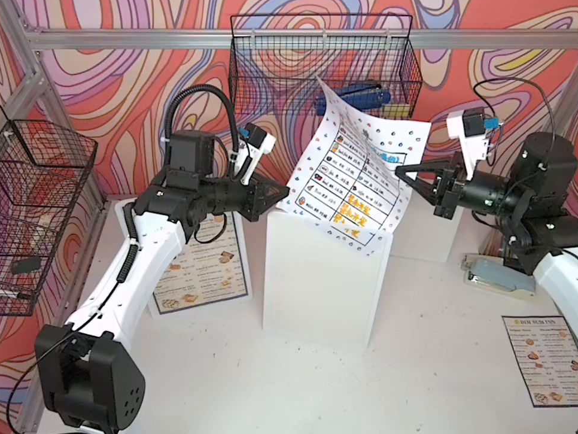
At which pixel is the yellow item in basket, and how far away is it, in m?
(394, 109), 0.856 m
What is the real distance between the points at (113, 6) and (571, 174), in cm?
86.7
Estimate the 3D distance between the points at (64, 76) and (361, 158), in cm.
70.6
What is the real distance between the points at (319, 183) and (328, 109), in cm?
12.7
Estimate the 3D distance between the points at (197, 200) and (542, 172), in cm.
44.9
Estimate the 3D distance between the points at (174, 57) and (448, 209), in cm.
68.4
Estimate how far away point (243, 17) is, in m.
0.905
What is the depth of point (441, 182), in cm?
63.4
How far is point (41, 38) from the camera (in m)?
0.895
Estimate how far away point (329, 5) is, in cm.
89.6
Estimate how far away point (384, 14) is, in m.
0.901
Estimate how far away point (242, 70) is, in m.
0.991
